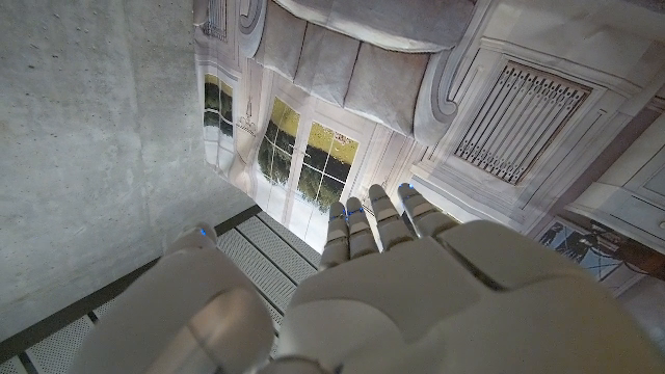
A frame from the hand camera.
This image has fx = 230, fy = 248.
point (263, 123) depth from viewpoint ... 33 in
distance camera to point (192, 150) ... 46 in
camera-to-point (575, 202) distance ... 18 in
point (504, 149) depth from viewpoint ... 19 in
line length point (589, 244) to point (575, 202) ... 4 in
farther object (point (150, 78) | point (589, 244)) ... point (150, 78)
